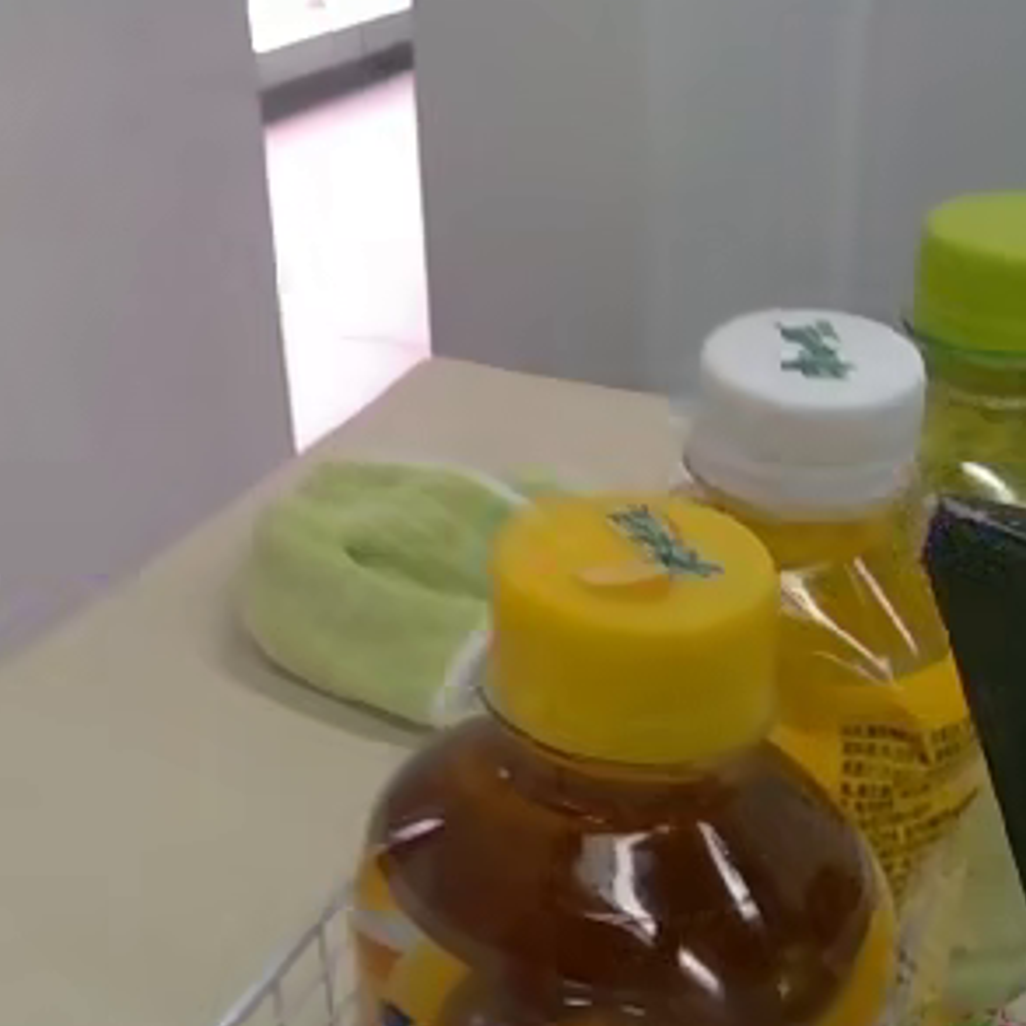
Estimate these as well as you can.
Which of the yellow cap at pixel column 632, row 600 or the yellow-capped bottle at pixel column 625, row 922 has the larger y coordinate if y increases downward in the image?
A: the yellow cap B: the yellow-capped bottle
B: the yellow-capped bottle
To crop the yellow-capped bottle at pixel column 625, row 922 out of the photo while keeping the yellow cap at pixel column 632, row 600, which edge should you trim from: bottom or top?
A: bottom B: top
A: bottom
